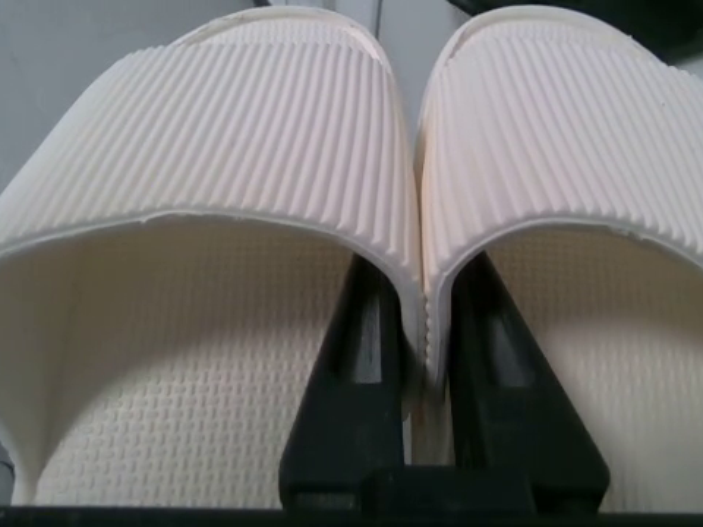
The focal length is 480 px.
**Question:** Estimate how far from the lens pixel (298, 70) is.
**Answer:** About 0.132 m from the camera.

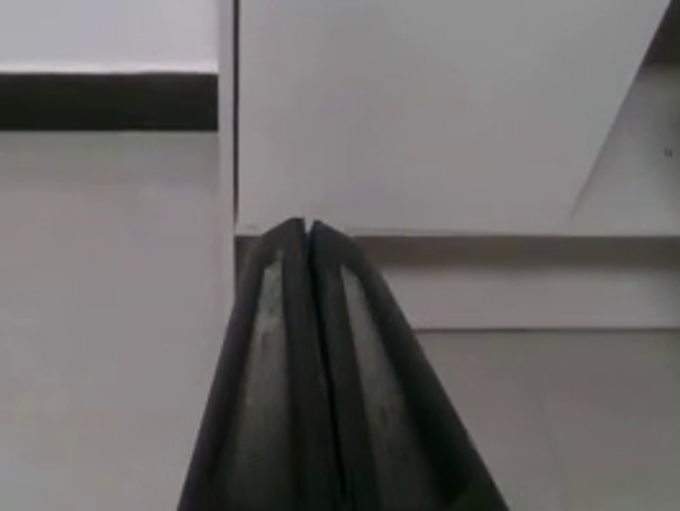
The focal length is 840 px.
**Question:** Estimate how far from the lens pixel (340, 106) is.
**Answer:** About 0.580 m from the camera.

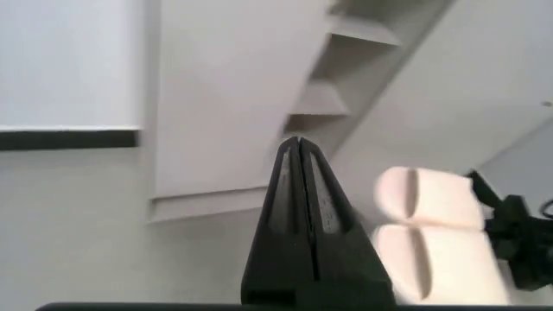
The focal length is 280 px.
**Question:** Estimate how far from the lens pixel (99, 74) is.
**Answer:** About 0.656 m from the camera.

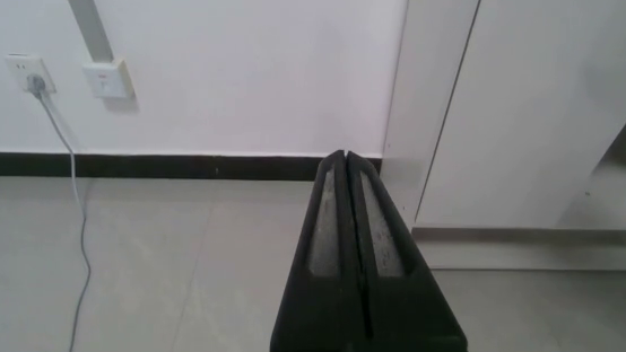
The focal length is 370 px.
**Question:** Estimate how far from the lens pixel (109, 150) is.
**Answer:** About 0.906 m from the camera.

